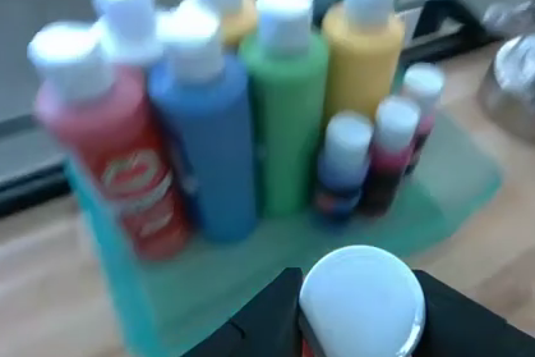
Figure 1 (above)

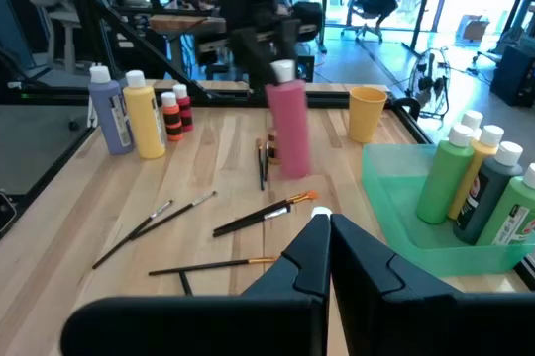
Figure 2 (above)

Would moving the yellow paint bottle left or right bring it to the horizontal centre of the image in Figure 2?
right
